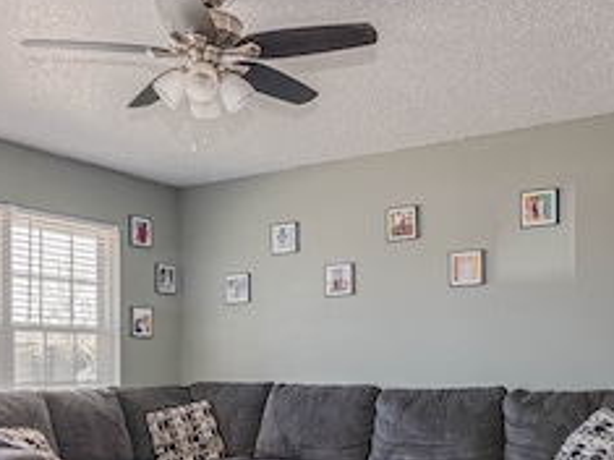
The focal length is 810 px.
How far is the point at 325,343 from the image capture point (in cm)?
563

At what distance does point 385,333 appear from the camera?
5.39 metres

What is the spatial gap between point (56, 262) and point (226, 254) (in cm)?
131

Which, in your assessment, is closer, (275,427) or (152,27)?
(152,27)

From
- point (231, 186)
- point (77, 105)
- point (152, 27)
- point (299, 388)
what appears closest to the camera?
point (152, 27)

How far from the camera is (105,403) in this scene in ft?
16.2

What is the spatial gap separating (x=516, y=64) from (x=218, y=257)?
2925 mm

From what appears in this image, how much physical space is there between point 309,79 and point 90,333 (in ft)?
8.45

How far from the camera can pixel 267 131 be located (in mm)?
5038

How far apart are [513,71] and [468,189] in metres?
1.18

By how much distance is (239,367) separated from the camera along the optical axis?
599 cm

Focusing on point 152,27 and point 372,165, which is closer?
point 152,27

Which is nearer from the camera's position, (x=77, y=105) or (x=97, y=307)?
(x=77, y=105)

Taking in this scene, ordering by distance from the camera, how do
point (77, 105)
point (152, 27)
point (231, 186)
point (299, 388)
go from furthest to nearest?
point (231, 186) > point (299, 388) > point (77, 105) > point (152, 27)

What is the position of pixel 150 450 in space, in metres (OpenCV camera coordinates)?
(-1.00, 1.40, 4.96)

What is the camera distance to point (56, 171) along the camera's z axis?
5467mm

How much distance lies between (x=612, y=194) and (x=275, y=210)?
7.64 feet

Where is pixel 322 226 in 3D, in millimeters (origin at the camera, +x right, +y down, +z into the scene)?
(104, -7, 5749)

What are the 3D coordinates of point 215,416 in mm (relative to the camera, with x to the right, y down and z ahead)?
(-634, 1294, 5448)

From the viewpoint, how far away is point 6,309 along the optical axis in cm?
503

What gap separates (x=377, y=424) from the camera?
4.83 m

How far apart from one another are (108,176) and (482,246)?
2.66 m

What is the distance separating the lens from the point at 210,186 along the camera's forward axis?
6.36m
